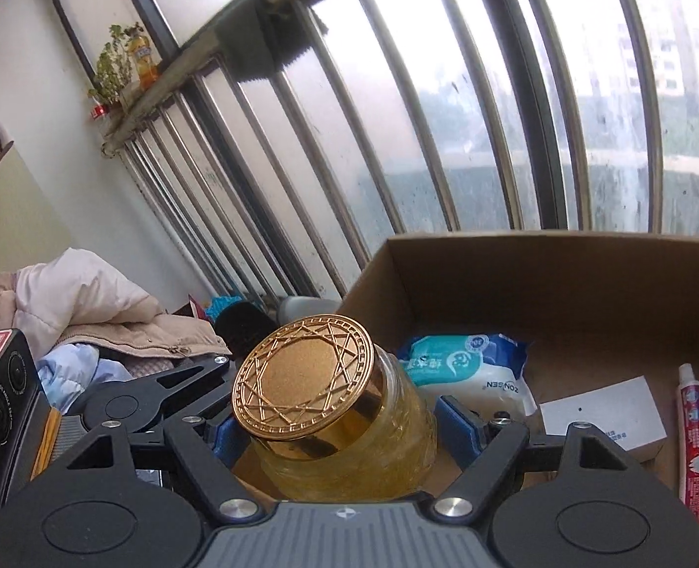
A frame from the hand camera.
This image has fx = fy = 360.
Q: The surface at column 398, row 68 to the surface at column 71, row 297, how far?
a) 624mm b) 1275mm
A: a
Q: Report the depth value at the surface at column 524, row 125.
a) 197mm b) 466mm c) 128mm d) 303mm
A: b
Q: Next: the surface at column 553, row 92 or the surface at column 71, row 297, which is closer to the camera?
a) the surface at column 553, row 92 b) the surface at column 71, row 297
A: a
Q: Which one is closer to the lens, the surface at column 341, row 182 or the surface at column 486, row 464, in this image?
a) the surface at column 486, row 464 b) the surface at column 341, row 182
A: a
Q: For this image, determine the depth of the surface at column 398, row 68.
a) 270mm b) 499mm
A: b
